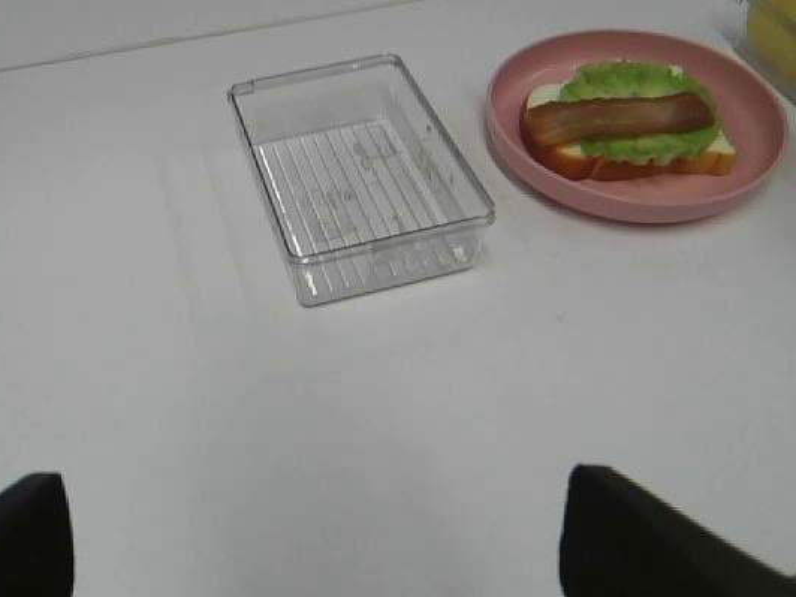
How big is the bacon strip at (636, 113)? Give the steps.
Real size ~ 12.7 cm
Opposite edges: (526, 126), (707, 106)
Size in the image = sqrt((707 - 526)**2 + (126 - 106)**2) = 182 px
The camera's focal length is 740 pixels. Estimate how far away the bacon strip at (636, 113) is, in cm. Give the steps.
Depth = focal length * real size / size in the image = 740 * 12.7 / 182 = 51.6 cm
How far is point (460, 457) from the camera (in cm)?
40.0
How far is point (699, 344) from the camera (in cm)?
44.4
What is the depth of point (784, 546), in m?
0.36
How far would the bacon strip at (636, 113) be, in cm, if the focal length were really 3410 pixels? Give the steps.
Depth = focal length * real size / size in the image = 3410 * 12.7 / 182 = 238.0 cm
